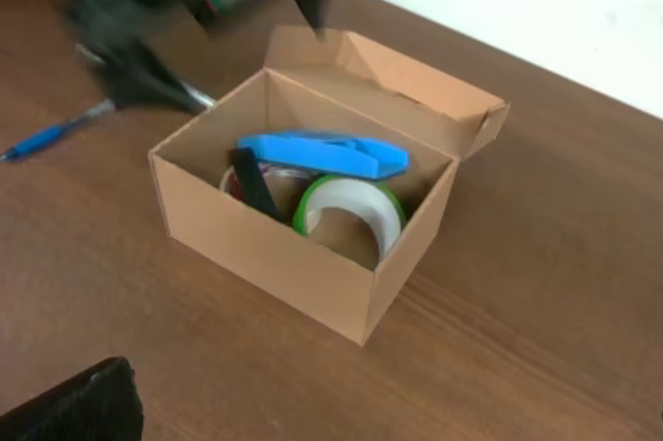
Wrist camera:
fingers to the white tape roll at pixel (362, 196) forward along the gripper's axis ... 34.1 centimeters
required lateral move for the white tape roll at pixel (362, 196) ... left
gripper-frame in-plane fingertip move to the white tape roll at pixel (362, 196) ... left by 4.0 centimeters and down by 12.9 centimeters
